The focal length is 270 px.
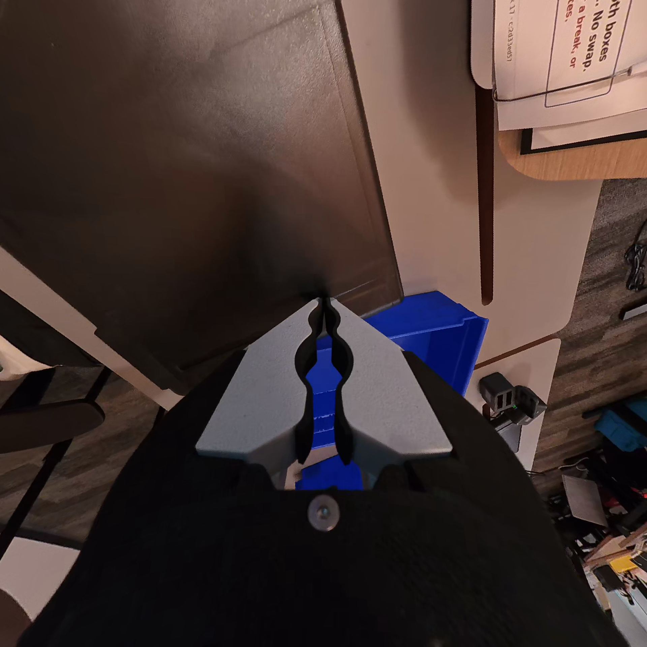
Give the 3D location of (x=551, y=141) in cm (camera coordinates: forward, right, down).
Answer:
(21.4, 18.0, -14.4)

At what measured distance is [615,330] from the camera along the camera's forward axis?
1816mm

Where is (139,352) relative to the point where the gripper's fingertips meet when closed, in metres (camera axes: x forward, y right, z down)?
(0.000, -0.104, 0.031)

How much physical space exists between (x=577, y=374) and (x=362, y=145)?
8.975 feet

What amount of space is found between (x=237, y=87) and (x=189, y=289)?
0.087 meters

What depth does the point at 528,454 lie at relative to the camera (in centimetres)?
91.6

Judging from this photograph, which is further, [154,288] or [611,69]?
[611,69]

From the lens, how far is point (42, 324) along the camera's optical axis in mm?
401

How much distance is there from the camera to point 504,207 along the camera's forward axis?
37.5 cm

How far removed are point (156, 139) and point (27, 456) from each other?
226.5cm

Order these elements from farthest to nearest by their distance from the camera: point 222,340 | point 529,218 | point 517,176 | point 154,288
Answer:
1. point 529,218
2. point 517,176
3. point 222,340
4. point 154,288

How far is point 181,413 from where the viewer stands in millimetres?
72

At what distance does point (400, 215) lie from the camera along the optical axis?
1.166 ft

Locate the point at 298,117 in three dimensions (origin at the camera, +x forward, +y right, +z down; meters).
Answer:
(0.106, -0.010, -0.080)

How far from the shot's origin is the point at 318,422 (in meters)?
0.484

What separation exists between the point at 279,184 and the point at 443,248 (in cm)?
34.2

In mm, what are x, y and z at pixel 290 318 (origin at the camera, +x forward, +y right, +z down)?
(111, -13, -2)

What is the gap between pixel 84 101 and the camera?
0.301 feet

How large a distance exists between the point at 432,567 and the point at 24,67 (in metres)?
0.168

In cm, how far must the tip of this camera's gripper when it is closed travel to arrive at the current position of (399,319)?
24.3

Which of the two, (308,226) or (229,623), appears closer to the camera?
(229,623)

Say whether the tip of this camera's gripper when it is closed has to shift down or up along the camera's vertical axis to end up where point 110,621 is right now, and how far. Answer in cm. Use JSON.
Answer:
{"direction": "down", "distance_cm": 5.6}

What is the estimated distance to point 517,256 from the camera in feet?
1.403

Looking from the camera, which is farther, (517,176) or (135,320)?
(517,176)

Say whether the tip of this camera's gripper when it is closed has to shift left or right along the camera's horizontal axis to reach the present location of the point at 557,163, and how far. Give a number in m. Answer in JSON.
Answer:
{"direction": "right", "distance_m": 0.192}

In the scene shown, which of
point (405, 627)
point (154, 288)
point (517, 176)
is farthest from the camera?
point (517, 176)

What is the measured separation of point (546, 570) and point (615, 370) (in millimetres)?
3062
